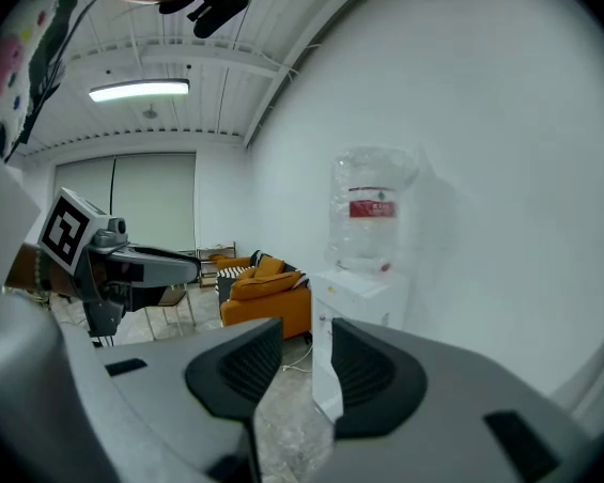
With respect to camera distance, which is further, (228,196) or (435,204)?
(228,196)

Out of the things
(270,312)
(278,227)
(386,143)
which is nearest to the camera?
(386,143)

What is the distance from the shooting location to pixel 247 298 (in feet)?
3.388

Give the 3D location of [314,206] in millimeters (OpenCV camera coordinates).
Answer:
(93, -253, 1157)

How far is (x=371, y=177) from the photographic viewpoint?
0.488m

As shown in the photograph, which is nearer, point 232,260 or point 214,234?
point 232,260

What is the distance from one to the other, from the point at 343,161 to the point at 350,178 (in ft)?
0.248

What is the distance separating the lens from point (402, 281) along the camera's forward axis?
0.546 meters

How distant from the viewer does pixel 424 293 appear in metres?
0.525

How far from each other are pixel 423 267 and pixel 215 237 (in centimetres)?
304.4

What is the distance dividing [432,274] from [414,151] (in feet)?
1.598

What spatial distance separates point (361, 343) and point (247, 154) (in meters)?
3.621

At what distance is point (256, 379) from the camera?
0.261 ft

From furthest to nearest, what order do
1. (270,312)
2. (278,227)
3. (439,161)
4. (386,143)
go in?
(278,227) → (270,312) → (386,143) → (439,161)

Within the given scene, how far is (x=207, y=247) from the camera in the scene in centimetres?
270.2

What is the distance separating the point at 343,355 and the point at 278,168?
1.874 meters

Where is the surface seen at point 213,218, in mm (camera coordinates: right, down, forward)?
(-1622, -416, 2740)

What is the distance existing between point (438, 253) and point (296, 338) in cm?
136.6

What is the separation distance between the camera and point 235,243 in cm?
293.5

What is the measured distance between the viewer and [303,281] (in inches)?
51.06

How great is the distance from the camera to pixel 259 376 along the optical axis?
8.3cm

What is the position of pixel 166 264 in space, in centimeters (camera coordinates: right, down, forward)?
(-14.2, 2.4, 14.1)

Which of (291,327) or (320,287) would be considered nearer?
(320,287)
